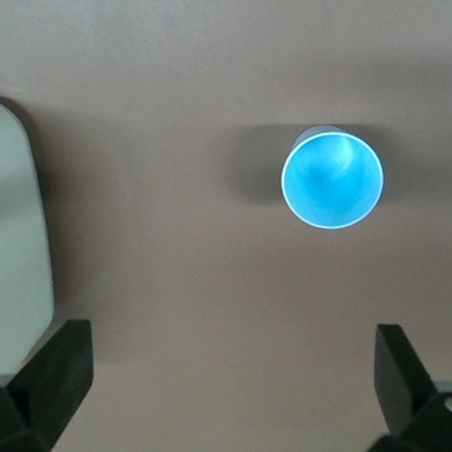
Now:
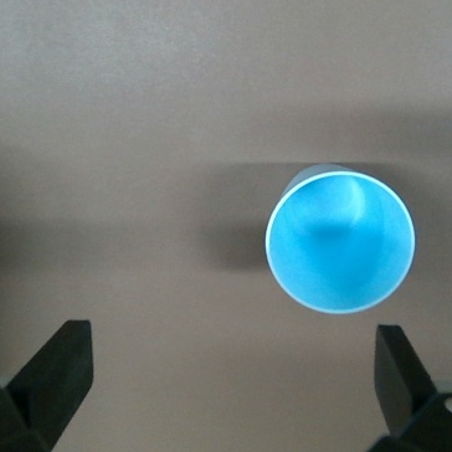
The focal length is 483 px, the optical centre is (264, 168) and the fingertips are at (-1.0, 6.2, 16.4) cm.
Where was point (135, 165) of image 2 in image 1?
[182, 128]
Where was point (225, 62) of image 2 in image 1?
[248, 50]
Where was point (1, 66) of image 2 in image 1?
[80, 53]
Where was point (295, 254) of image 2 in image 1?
[302, 191]
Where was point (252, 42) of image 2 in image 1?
[269, 35]
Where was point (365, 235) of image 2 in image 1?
[352, 176]
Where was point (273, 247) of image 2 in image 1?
[287, 186]
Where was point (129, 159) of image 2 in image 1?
[177, 123]
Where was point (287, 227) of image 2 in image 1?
[296, 172]
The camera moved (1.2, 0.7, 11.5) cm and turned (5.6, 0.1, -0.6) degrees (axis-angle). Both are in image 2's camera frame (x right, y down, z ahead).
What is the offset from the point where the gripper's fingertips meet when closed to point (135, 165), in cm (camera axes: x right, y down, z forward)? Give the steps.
In image 1: (182, 128)
Lens distortion: small
With the camera's turn undone = (182, 128) rotated by (-5.6, -0.1, 0.6) degrees = (182, 174)
Shift in x = 182 − 135 = 47 px
Pixels from centre = 182 − 264 = -82 px
Depth = (focal length × move right − pixels from centre × move ahead) / shift = (483 × 1.2 − (-82) × 11.5) / 47 = (579.6 − (-943)) / 47 = 1522.6 / 47 = 32.4 cm
Right of the camera = (x − centre x) × depth / focal length = (135 − 264) × 32.4 / 483 = -8.7 cm
Down from the camera = (y − centre y) × depth / focal length = (165 − 168) × 32.4 / 483 = -0.2 cm
From the fingertips = (right, down, depth) − fingertips = (-8.7, -0.2, 32.4) − (-1.0, 6.2, 16.4) = (-7.7, -6.4, 16.0) cm
Between the fingers? no
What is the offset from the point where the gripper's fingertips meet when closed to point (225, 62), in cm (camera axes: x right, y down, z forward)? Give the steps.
In image 1: (248, 50)
Lens distortion: small
With the camera's turn undone = (248, 50) rotated by (-5.6, -0.1, 0.6) degrees = (248, 99)
Shift in y = 99 − 62 = 37 px
Pixels from centre = 99 − 168 = -69 px
Depth = (focal length × move down − pixels from centre × move ahead) / shift = (483 × 0.7 − (-69) × 11.5) / 37 = (338.1 − (-793.5)) / 37 = 1131.6 / 37 = 30.6 cm
Right of the camera = (x − centre x) × depth / focal length = (225 − 264) × 30.6 / 483 = -2.5 cm
Down from the camera = (y − centre y) × depth / focal length = (62 − 168) × 30.6 / 483 = -6.7 cm
From the fingertips = (right, down, depth) − fingertips = (-2.5, -6.7, 30.6) − (-1.0, 6.2, 16.4) = (-1.5, -12.9, 14.2) cm
Between the fingers? no
